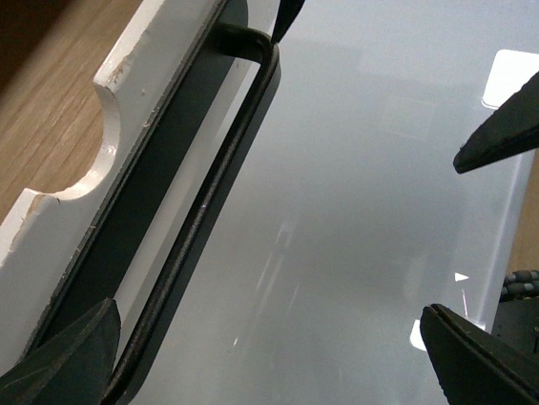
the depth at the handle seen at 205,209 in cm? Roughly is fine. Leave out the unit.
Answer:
13
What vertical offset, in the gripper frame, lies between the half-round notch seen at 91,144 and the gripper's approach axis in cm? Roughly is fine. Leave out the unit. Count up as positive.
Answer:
1
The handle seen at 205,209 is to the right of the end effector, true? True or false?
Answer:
False.
